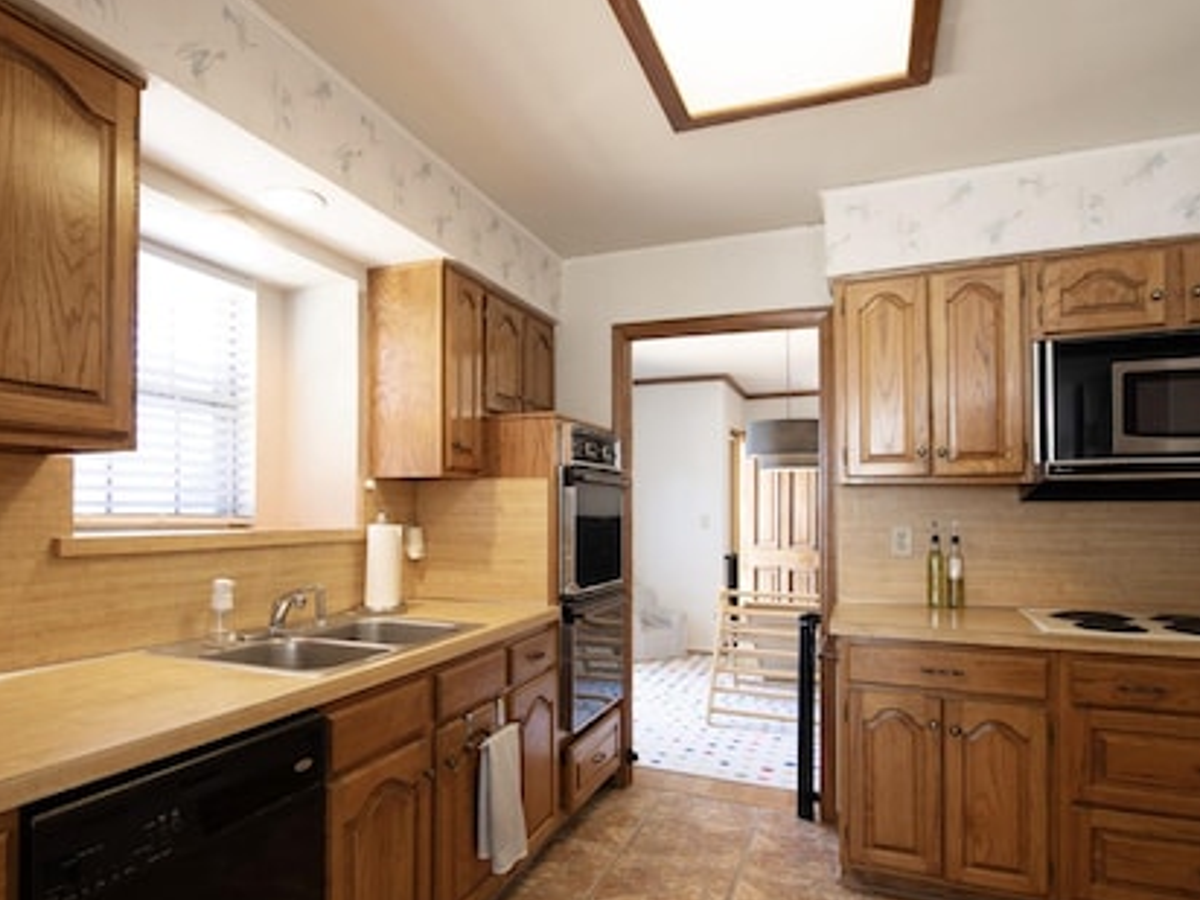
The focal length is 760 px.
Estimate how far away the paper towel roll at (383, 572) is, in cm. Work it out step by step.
Edge pixels: (385, 521), (382, 613)
True span ≈ 31.9 cm
Apparent span = √((385 − 382)² + (613 − 521)²) = 92 px
Distance from the camera = focal length × true span / apparent span = 760 × 31.9 / 92 = 263.5 cm
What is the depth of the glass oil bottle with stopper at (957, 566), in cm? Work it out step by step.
Edge pixels: (955, 525), (955, 609)
True span ≈ 31.9 cm
Apparent span = 609 − 525 = 84 px
Distance from the camera = focal length × true span / apparent span = 760 × 31.9 / 84 = 288.6 cm
